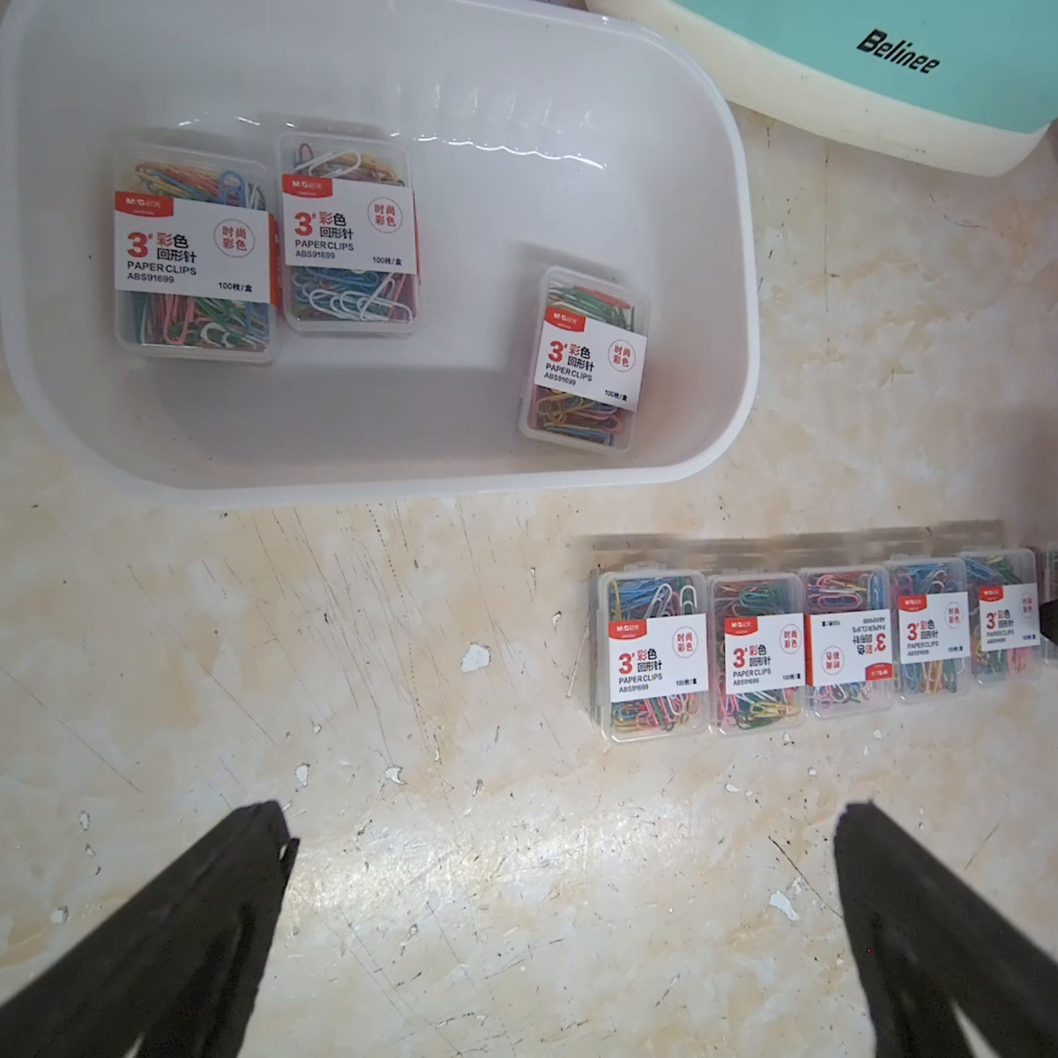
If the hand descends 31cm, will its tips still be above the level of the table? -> nope
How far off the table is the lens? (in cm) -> 25.9cm
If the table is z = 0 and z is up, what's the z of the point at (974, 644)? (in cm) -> 2.3cm
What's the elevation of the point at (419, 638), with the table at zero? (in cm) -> 0.0cm
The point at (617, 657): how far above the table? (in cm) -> 2.6cm
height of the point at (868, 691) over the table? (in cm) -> 2.4cm
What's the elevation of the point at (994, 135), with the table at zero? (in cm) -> 3.1cm
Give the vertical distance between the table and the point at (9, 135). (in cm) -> 6.6cm
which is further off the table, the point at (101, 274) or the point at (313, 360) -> the point at (101, 274)
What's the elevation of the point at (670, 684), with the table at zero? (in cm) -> 2.6cm
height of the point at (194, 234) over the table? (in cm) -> 2.9cm
